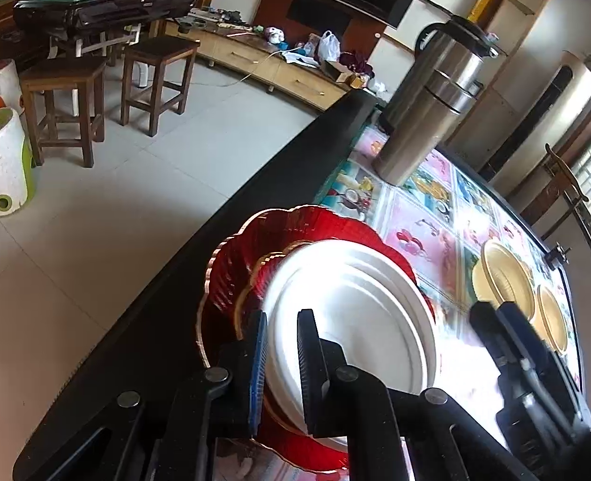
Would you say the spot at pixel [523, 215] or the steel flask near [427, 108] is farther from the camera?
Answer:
the spot at pixel [523, 215]
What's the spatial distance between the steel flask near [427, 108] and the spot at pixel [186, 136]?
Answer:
approx. 1.39 m
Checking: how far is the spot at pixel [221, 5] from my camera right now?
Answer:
approx. 2.01 m
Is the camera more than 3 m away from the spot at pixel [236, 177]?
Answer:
no
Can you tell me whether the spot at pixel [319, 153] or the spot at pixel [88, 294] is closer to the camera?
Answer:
the spot at pixel [319, 153]
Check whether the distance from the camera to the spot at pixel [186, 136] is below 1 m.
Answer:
no
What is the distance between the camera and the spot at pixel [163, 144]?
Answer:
approx. 1.32 m
